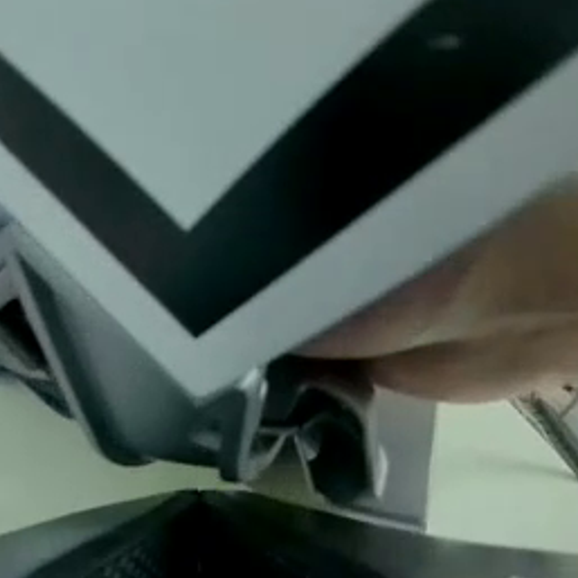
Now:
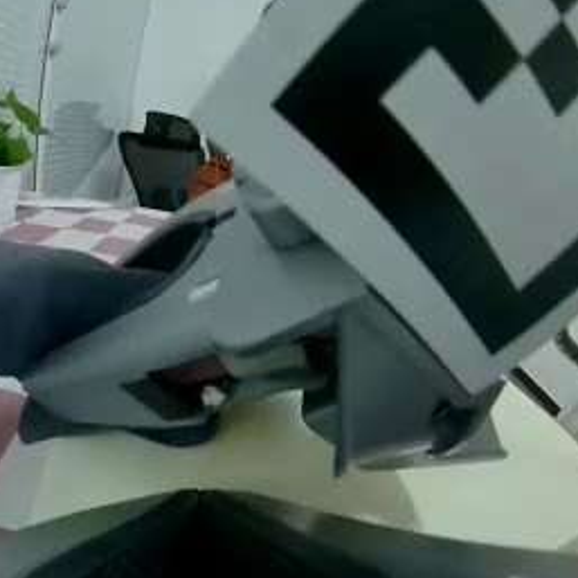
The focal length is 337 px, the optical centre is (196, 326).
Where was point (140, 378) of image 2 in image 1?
moved
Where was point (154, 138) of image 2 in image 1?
hidden
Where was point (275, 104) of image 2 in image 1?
moved
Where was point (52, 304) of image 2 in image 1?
moved
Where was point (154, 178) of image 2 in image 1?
hidden
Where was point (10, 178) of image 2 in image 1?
out of view
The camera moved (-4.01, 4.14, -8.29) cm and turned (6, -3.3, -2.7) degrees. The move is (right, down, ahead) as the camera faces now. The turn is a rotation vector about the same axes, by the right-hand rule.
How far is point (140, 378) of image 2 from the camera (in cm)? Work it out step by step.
In image 1: it moved, so can't triangulate
Depth by eye ≈ 10.2 cm
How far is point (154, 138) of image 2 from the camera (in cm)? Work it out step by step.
In image 1: hidden, so can't triangulate
Depth by eye ≈ 153.8 cm
